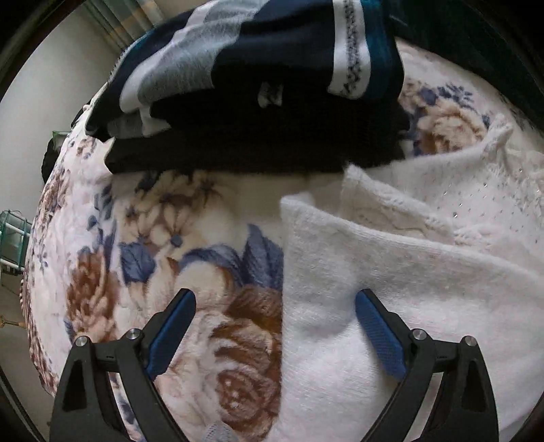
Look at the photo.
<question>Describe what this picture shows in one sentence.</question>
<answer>Two black gripper fingers reach over a floral cloth holding white fuzzy fabric items, with a dark striped folded fabric behind them.</answer>
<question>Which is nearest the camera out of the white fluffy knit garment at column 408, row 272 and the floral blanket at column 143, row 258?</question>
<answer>white fluffy knit garment</answer>
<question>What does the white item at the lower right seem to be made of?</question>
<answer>Soft, fuzzy fabric</answer>
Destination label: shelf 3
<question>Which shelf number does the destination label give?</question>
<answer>The label gives shelf 3.</answer>
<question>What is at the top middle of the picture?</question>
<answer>Dark folded fabric with pale stripes</answer>
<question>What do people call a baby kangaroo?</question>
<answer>A baby kangaroo is called a joey.</answer>
